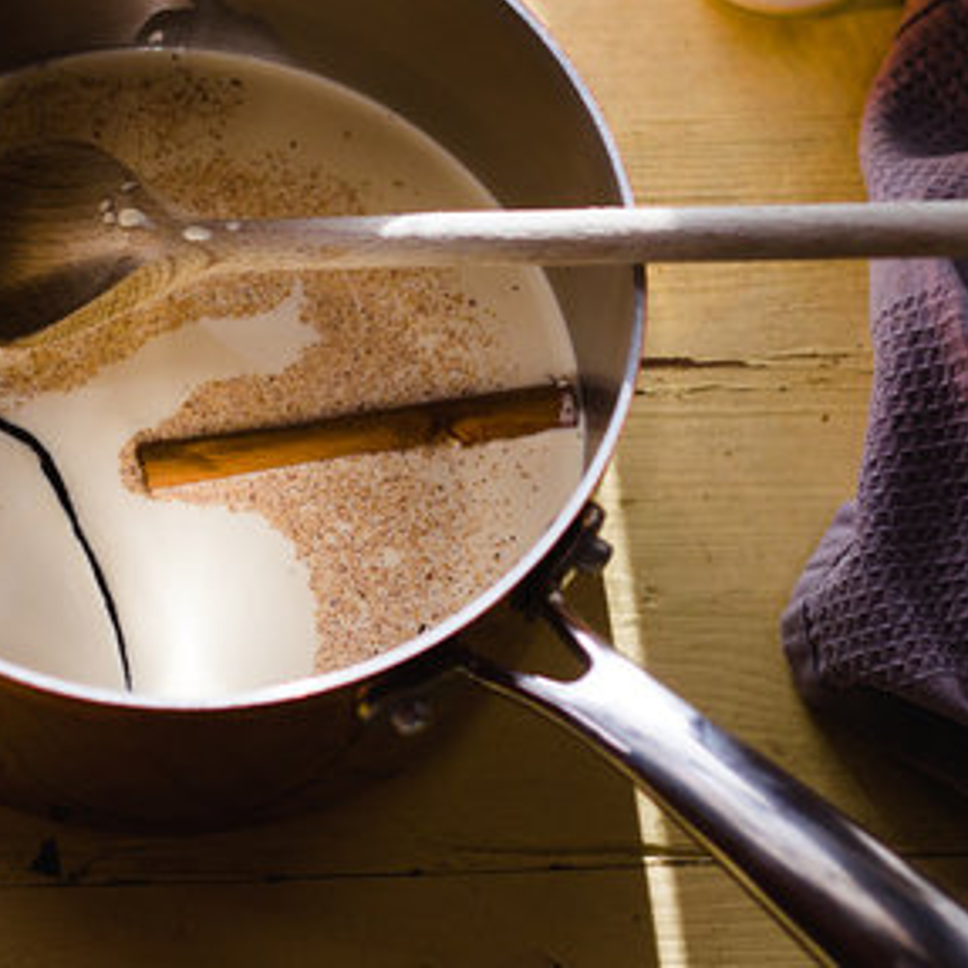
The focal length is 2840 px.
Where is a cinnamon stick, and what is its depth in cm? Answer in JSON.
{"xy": [359, 433], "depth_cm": 58.1}
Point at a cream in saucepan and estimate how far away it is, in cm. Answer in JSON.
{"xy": [207, 355], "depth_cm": 58.8}
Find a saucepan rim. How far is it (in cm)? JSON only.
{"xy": [69, 686], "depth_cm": 46.8}
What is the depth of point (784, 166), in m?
0.614
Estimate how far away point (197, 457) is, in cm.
57.4
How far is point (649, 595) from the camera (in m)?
0.576
